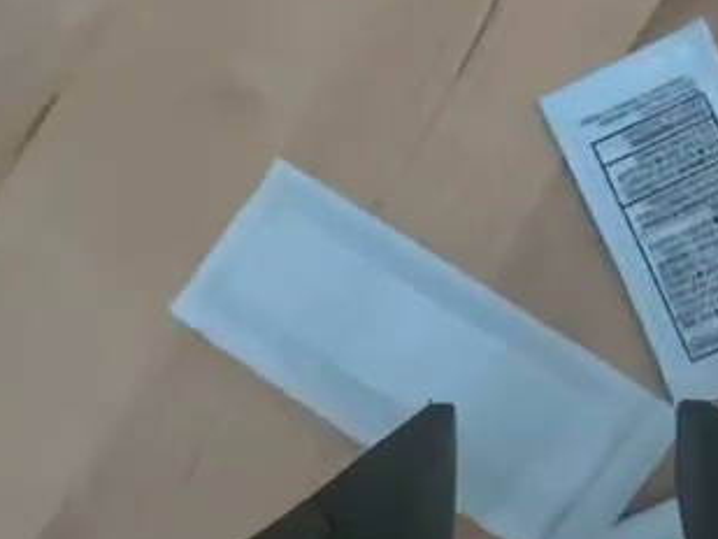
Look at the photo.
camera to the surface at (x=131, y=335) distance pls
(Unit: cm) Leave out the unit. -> 14.9
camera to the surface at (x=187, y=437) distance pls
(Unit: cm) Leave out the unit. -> 14.3
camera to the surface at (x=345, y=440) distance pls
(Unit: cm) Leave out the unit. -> 13.4
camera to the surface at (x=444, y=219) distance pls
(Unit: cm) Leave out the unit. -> 13.4
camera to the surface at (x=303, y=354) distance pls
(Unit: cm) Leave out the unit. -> 13.8
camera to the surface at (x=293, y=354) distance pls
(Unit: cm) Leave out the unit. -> 13.9
